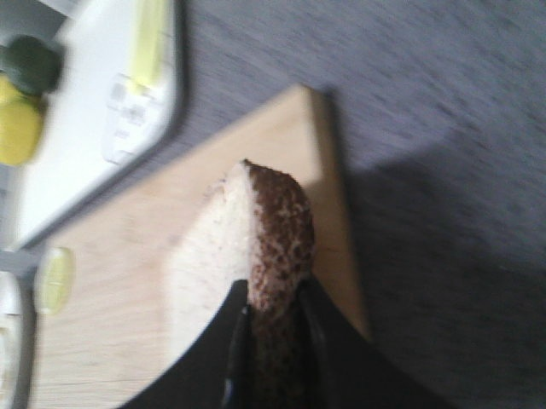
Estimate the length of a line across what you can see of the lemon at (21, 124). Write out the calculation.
Real size ~ 8.3 cm
Endpoints: (21, 98), (21, 163)
Apparent size = 163 - 98 = 65 px
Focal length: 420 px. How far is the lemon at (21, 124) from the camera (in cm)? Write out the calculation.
Distance from the camera = focal length * real size / apparent size = 420 * 8.3 / 65 = 53.6 cm
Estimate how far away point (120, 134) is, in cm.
38.8
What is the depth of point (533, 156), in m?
0.147
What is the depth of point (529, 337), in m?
0.136
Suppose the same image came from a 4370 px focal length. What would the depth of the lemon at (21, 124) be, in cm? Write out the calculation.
Distance from the camera = focal length * real size / apparent size = 4370 * 8.3 / 65 = 558.0 cm
